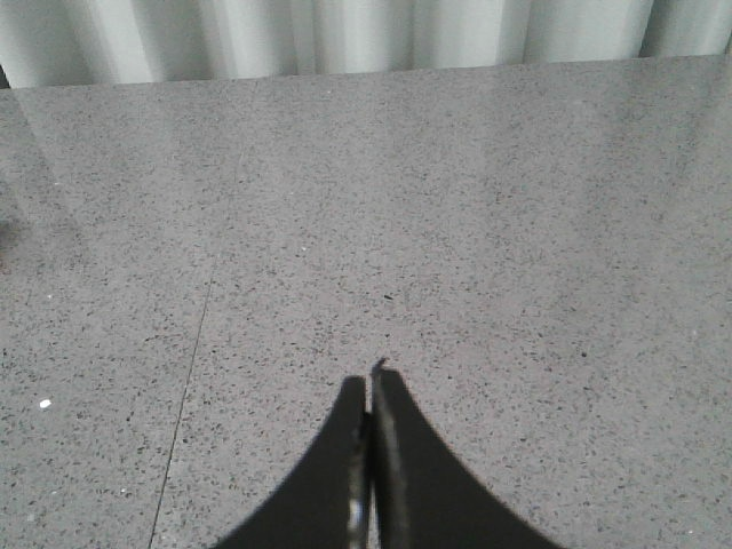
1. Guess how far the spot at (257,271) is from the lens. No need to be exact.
I'd say 40 centimetres.
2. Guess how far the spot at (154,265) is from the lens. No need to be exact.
I'd say 41 centimetres.
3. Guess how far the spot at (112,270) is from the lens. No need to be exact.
I'd say 41 centimetres.
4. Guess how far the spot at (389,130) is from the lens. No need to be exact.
I'd say 54 centimetres.
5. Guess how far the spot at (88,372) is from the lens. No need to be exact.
I'd say 34 centimetres.
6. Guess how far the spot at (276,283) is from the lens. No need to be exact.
I'd say 39 centimetres.
